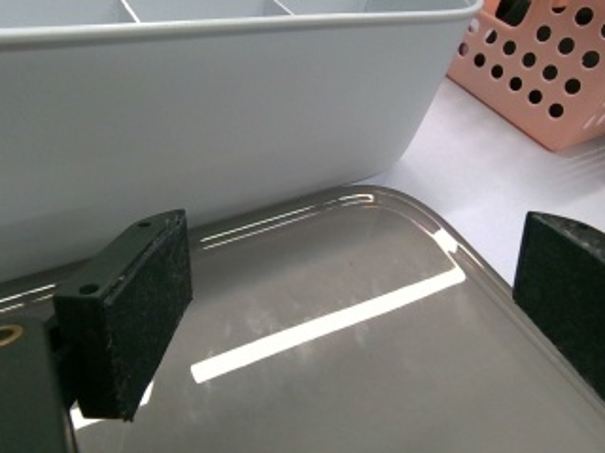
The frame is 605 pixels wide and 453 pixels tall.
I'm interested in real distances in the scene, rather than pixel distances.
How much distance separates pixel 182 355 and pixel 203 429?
0.022 metres

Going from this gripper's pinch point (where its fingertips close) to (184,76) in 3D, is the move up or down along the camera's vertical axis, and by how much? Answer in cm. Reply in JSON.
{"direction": "up", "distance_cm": 3.9}

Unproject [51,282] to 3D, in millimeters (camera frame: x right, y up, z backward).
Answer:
(-76, -17, -126)

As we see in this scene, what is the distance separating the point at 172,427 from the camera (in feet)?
0.360

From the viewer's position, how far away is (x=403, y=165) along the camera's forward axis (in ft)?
0.685

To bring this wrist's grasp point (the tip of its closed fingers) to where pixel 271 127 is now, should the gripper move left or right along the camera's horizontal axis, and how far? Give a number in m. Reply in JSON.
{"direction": "left", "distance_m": 0.022}

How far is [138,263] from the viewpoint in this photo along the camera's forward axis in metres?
0.073

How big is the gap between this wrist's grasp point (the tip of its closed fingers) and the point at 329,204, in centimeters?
6.3

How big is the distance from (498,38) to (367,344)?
21.6cm

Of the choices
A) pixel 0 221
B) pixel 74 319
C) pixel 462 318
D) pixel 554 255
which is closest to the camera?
pixel 74 319

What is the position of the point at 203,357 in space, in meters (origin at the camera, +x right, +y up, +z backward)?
(-0.030, -0.039, -0.123)

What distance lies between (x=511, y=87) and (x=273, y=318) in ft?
0.712

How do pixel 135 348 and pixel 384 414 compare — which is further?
pixel 384 414

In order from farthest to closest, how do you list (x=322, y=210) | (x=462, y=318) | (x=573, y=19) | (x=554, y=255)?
1. (x=573, y=19)
2. (x=322, y=210)
3. (x=462, y=318)
4. (x=554, y=255)

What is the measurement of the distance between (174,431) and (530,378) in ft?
0.373

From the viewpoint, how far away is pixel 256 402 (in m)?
0.117

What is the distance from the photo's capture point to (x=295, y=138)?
141 millimetres

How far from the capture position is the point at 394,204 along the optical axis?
18.4cm

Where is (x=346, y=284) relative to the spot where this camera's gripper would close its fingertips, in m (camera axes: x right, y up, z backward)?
(0.004, -0.019, -0.038)

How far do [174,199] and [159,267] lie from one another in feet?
0.187

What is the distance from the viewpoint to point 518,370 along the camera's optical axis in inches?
5.38

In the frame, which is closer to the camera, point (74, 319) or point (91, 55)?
point (74, 319)

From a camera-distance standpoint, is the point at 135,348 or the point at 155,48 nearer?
the point at 135,348

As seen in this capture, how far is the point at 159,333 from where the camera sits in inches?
3.15

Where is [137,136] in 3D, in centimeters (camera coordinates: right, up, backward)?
(-4.3, 2.4, -10.8)

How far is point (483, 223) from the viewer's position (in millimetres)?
190

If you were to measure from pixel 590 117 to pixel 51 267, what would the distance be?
0.270 meters
